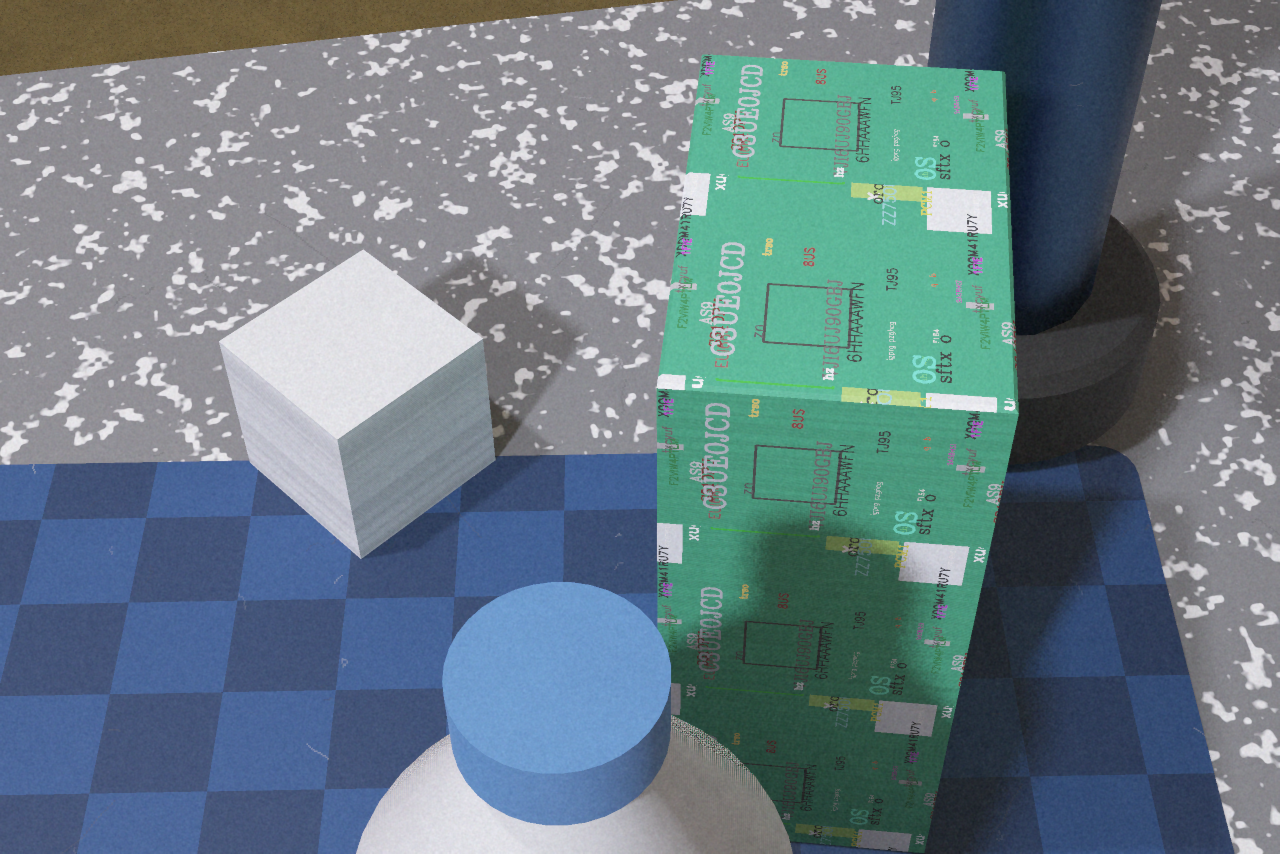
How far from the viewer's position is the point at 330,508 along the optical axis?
49.3 cm

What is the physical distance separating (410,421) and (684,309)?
0.159m

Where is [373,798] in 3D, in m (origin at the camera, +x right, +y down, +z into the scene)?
(-0.065, 0.090, 0.449)

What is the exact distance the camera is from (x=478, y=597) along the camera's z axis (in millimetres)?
489

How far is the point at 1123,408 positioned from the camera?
0.521m

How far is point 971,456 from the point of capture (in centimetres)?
33.1

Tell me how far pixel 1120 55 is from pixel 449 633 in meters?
0.220

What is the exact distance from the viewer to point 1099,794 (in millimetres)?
448

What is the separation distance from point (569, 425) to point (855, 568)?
7.24 inches

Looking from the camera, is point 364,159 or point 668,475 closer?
point 668,475

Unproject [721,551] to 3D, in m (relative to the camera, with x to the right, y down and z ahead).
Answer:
(0.016, 0.024, 0.359)

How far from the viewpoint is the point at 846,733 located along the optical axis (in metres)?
0.402

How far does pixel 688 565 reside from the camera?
363 millimetres

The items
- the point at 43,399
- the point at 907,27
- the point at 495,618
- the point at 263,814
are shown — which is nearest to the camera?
the point at 495,618

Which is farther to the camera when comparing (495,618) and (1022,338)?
(1022,338)

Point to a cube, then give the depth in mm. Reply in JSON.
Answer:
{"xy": [361, 400], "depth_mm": 470}

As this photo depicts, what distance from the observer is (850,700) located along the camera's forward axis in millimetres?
392

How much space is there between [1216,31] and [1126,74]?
22.9 centimetres
